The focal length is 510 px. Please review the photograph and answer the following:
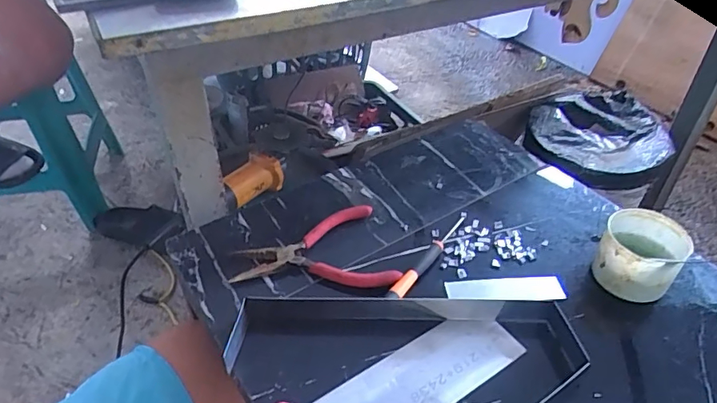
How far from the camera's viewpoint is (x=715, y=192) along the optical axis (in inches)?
60.28

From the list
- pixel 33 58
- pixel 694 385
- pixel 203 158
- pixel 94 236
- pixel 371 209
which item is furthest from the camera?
pixel 94 236

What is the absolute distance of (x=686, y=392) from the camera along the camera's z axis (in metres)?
0.384

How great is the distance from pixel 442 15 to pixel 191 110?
312 millimetres

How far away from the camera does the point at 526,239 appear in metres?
0.504

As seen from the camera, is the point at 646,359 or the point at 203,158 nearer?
the point at 646,359

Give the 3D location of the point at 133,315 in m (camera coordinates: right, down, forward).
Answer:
(-0.501, 0.253, 1.143)

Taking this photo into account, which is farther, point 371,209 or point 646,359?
point 371,209

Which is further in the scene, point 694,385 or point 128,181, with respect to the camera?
point 128,181

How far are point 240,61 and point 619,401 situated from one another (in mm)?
452

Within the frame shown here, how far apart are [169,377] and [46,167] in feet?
3.089

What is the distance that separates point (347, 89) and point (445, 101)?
0.511m

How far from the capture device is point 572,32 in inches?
90.18

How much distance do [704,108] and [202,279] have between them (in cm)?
116.5

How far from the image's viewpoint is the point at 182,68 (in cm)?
50.6

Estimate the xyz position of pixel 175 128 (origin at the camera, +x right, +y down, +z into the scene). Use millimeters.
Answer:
(-196, -78, 551)

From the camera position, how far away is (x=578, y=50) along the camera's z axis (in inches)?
91.15

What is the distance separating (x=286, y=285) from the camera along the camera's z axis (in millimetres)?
462

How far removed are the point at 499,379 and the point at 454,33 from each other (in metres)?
2.207

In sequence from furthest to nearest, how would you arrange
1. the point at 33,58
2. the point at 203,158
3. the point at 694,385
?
the point at 33,58 > the point at 203,158 > the point at 694,385

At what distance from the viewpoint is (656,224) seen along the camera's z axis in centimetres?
46.1

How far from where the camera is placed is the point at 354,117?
5.074 feet

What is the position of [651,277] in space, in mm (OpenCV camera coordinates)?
(243, 63, 426)
